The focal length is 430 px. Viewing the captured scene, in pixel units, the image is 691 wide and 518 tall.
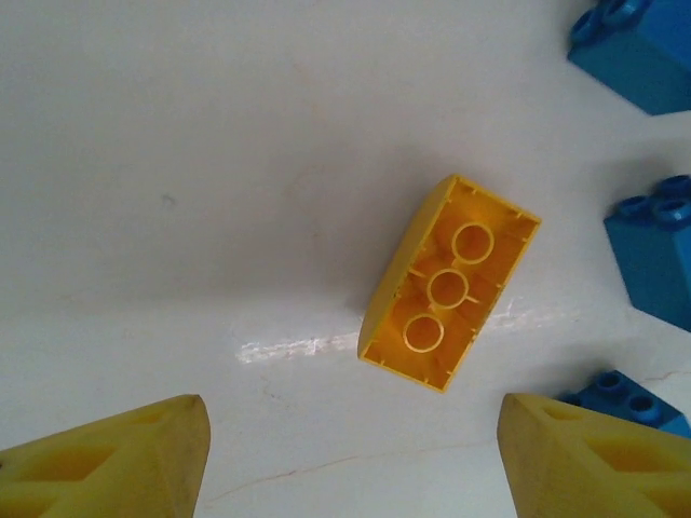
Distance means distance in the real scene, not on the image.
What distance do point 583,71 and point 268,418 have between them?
166 mm

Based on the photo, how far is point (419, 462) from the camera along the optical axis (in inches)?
6.68

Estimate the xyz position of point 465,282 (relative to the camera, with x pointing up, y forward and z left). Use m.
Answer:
(-0.007, 0.131, -0.037)

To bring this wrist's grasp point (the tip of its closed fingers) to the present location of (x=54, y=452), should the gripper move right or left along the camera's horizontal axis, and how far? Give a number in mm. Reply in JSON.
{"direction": "left", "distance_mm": 49}

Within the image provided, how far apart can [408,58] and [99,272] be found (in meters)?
0.125

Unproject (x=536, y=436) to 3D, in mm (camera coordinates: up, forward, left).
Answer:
(-32, 76, -34)

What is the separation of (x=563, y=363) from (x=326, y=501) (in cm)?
10.9

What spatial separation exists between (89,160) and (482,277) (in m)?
0.132

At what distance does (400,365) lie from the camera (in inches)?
5.32

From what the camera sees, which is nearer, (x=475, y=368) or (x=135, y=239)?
(x=135, y=239)

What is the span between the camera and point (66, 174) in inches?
5.35

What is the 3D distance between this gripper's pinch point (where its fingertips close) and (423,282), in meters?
0.053

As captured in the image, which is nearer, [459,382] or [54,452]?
[54,452]

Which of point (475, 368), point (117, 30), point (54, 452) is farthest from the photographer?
point (475, 368)

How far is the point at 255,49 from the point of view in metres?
0.133

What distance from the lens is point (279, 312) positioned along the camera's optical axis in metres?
0.151

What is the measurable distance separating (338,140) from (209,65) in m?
0.046

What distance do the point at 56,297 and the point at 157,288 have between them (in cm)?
3.4

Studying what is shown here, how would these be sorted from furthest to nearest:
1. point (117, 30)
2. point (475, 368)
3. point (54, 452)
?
point (475, 368), point (117, 30), point (54, 452)

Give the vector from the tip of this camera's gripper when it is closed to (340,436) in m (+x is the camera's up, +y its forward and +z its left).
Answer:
(-0.034, 0.071, 0.004)

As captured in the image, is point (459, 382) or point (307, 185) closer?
point (307, 185)

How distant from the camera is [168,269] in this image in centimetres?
14.5

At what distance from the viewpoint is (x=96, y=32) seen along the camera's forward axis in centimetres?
12.8

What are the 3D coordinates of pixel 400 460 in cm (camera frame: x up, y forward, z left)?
(-8.1, 16.9, -2.2)

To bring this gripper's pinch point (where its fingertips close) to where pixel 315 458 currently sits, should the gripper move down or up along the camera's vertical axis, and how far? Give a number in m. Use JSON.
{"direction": "down", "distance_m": 0.043}

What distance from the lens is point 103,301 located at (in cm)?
14.6

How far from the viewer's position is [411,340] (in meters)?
0.135
